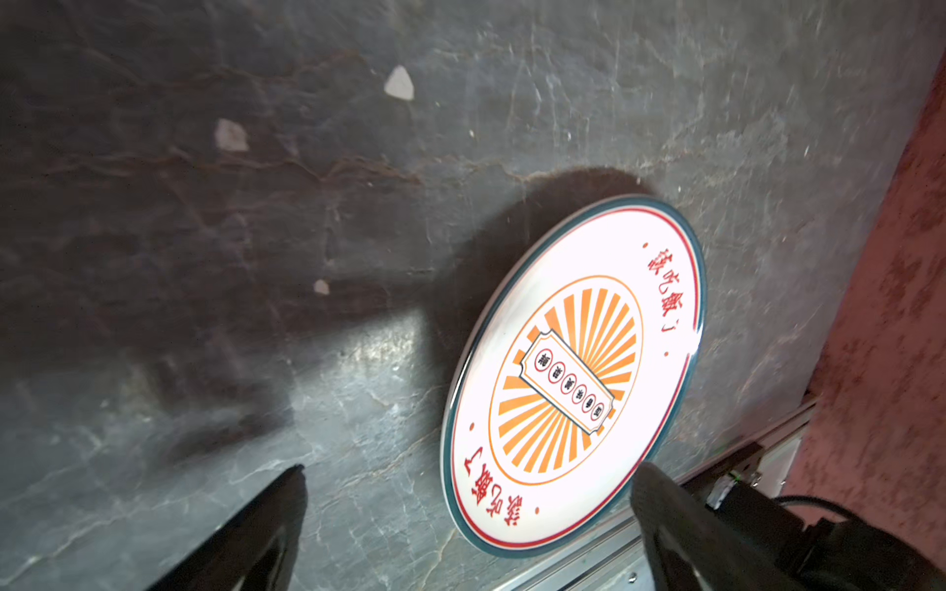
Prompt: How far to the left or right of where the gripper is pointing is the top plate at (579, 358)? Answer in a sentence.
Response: The side-to-side move that centers the gripper on the top plate at (579, 358) is 5.7 cm right.

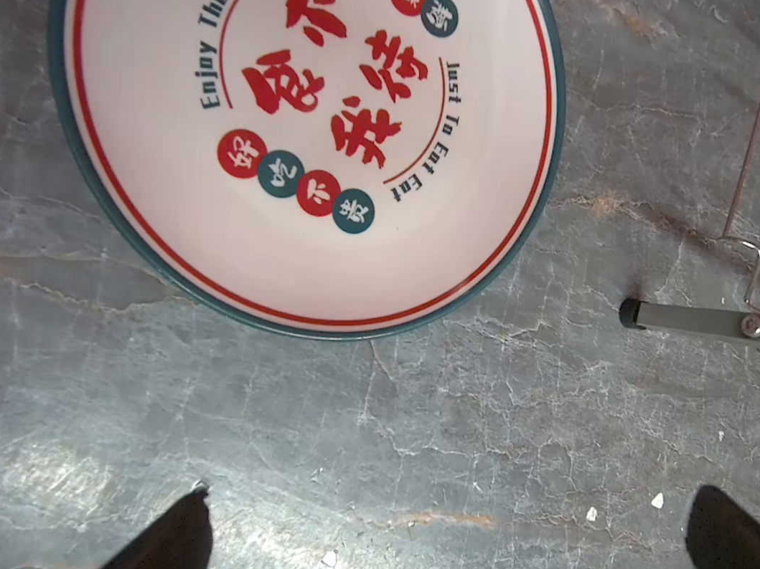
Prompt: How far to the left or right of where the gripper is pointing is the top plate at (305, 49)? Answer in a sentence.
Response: The side-to-side move that centers the gripper on the top plate at (305, 49) is 5.9 cm left.

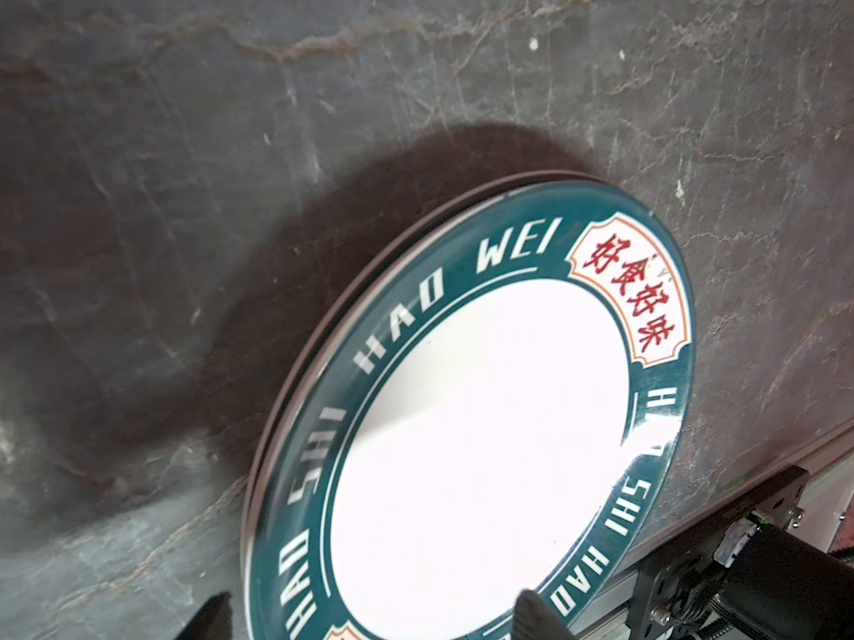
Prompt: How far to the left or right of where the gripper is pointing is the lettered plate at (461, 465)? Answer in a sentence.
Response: The side-to-side move that centers the gripper on the lettered plate at (461, 465) is 2.9 cm right.

